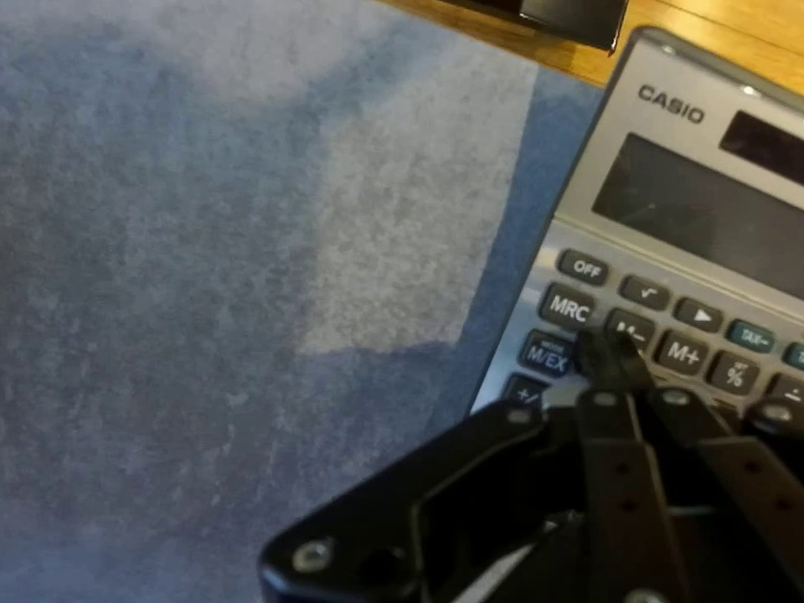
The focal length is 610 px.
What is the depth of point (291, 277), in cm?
17.9
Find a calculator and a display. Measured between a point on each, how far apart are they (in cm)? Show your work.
Calculator: pixel (751, 223), depth ≈ 17.1 cm
Display: pixel (669, 198), depth ≈ 16.8 cm
Difference in the image plane ≈ 2.4 cm
Depth difference = 17.1 − 16.8 = 0.3 cm
Distance = √(difference in the image plane² + depth difference²) = √(2.4² + 0.3²) = 2.4 cm
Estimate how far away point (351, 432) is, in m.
0.188
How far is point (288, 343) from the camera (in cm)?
18.2
